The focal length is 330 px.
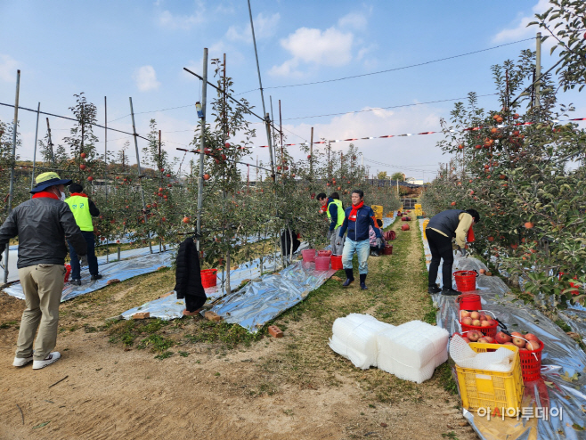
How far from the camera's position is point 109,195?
9539 millimetres

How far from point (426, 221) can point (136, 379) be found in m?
15.4

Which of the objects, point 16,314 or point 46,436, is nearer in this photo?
point 46,436

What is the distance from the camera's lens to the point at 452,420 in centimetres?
248

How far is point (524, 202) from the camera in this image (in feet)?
11.3

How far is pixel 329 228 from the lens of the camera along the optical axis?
8578 mm

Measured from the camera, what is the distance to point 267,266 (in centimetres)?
752

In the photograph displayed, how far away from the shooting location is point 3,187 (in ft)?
23.5

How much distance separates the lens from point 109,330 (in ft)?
14.1

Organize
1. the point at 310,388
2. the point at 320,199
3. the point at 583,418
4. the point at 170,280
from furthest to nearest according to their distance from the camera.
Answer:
the point at 320,199
the point at 170,280
the point at 310,388
the point at 583,418

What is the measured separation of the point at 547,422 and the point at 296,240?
6.12 metres

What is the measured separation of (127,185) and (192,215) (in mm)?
5948

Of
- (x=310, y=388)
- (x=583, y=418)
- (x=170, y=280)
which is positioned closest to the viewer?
(x=583, y=418)

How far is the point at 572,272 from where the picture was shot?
2.74 m

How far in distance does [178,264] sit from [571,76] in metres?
4.22

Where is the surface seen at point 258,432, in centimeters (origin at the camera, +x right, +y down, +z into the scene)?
(-25, 152, 240)

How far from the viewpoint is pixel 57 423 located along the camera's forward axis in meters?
2.48

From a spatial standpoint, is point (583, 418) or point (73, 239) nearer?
point (583, 418)

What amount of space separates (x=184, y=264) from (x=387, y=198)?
74.6 feet

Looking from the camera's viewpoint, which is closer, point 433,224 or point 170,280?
point 433,224

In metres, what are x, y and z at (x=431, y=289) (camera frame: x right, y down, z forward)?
(2.28, 1.15, 5.52)

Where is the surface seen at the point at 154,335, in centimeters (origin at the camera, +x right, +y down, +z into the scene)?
(-166, 138, 401)

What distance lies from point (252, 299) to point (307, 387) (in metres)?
2.13
